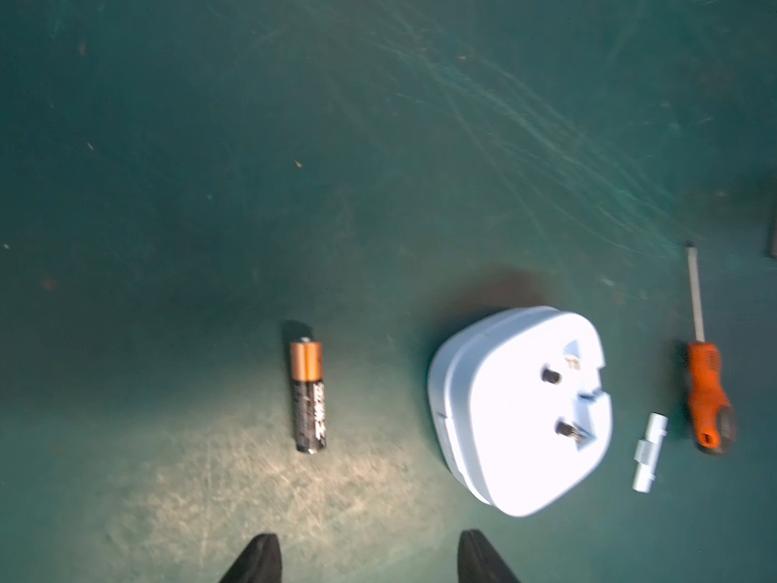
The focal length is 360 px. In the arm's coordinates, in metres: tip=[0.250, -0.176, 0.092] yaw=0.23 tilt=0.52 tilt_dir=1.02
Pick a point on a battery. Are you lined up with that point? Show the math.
Battery: pixel (307, 396)
Where the gripper would land: (312, 431)
Offset right in the picture: about -0.002 m
Offset up in the picture: about 0.015 m
Picture right, in the arm's axes = (cos(yaw), sin(yaw)) = (cos(0.23), sin(0.23)) = (0.974, 0.228)
Picture up, in the arm's axes = (-sin(yaw), cos(yaw)) = (-0.228, 0.974)
Move = offset right * picture right + offset up * picture up = -0.002 * (0.974, 0.228) + 0.015 * (-0.228, 0.974) = (-0.005, 0.014) m
New position = tip + move = (0.250, -0.176) + (-0.005, 0.014) = (0.245, -0.162) m
Length of the move = sqrt((-0.005)^2 + 0.014^2) = 0.015 m
Lined up (within 0.02 m)? 0.015 < 0.02, so yes
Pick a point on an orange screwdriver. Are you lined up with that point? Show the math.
Orange screwdriver: pixel (709, 394)
Where the gripper would land: (312, 431)
Offset right in the picture: about 0.294 m
Offset up in the picture: about -0.013 m (measured in the arm's xy plane; from this camera angle, the point appears above the landing spot)
Picture right, in the arm's axes = (cos(yaw), sin(yaw)) = (cos(0.23), sin(0.23)) = (0.974, 0.228)
Picture up, in the arm's axes = (-sin(yaw), cos(yaw)) = (-0.228, 0.974)
Move = offset right * picture right + offset up * picture up = 0.294 * (0.974, 0.228) + (-0.013) * (-0.228, 0.974) = (0.289, 0.054) m
New position = tip + move = (0.250, -0.176) + (0.289, 0.054) = (0.539, -0.122) m
Length of the move = sqrt(0.289^2 + 0.054^2) = 0.294 m
Lined up (within 0.02 m)? 0.294 >= 0.02, so no
